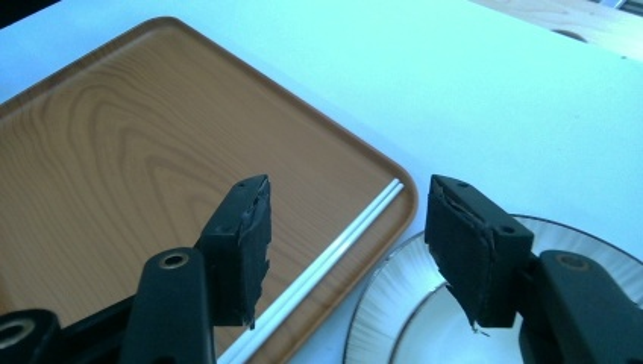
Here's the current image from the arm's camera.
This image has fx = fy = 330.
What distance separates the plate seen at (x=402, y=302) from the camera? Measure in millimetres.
194
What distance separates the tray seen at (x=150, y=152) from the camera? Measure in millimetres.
287
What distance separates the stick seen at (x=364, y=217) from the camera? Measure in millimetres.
230
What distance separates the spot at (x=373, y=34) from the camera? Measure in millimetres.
342
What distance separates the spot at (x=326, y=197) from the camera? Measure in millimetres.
244
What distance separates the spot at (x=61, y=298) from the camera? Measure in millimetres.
227
